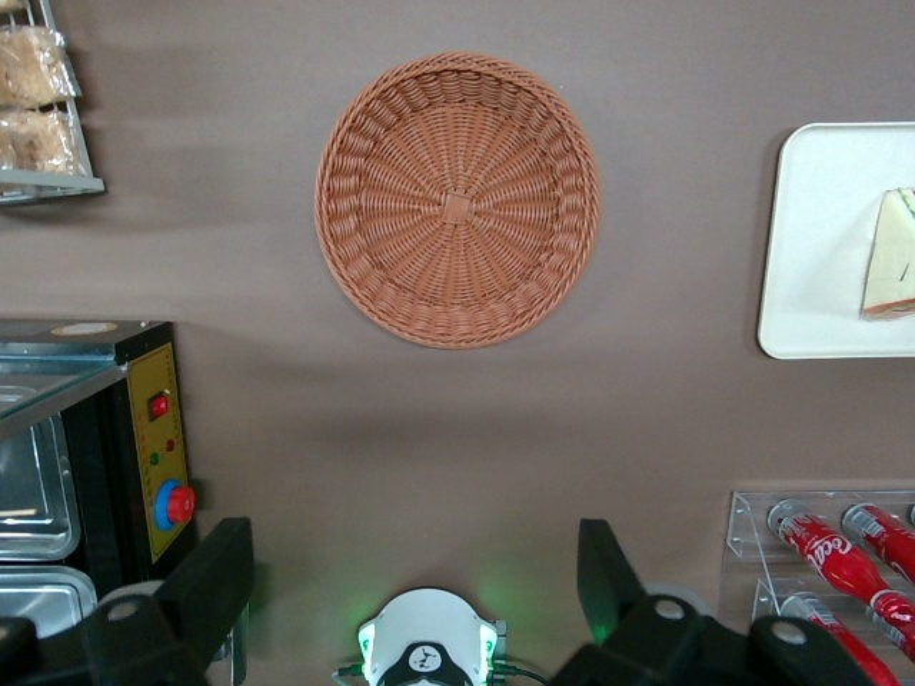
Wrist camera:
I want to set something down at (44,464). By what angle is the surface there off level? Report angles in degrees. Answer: 9
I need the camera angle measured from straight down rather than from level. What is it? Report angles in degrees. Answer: 14
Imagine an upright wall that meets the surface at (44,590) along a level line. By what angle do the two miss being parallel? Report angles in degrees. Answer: 81
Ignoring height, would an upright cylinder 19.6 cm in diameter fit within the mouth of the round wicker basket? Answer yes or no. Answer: Yes.
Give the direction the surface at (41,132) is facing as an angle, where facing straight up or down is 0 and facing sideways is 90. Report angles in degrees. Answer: 11
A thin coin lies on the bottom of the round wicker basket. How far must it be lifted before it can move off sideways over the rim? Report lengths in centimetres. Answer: 4.2
